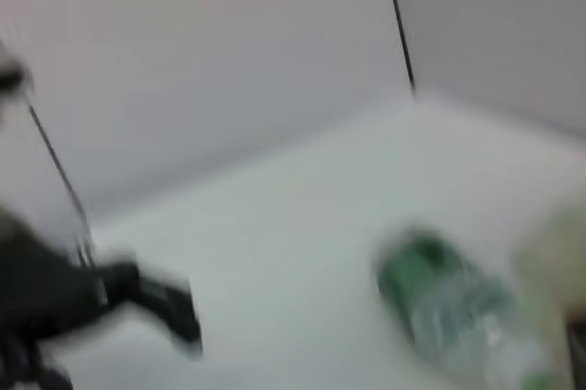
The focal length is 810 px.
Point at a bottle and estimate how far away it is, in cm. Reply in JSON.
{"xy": [463, 321], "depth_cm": 45.0}
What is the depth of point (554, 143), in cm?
66.8
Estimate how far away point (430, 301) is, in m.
0.454
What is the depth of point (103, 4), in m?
0.806
